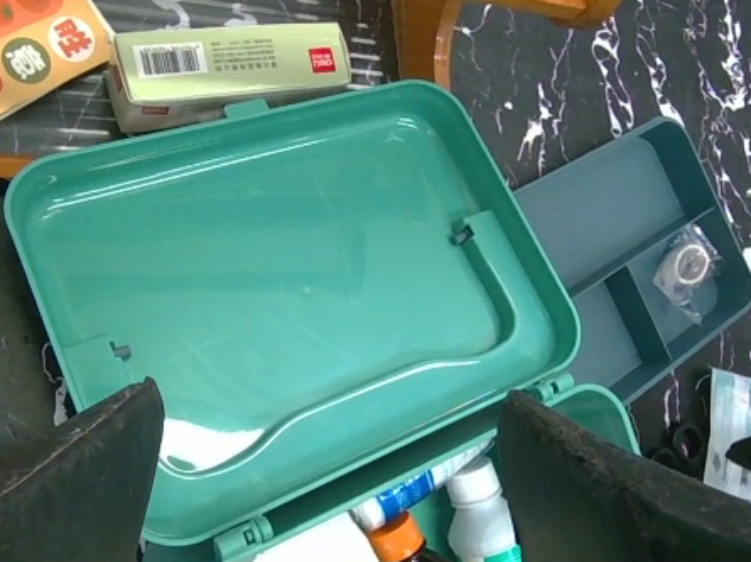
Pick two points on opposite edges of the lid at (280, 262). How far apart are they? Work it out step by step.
Real size ≈ 15.6 cm
Opposite edges: (215, 124), (373, 460)
Size in the image = √((373 - 215)² + (460 - 124)²) = 371 px
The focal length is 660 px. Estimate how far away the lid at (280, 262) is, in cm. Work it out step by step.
Distance from the camera = focal length · real size / size in the image = 660 · 15.6 / 371 = 27.8 cm
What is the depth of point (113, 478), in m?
0.119
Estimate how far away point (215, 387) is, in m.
0.264
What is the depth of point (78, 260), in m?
0.264
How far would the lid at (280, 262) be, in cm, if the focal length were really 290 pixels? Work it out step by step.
Distance from the camera = focal length · real size / size in the image = 290 · 15.6 / 371 = 12.2 cm
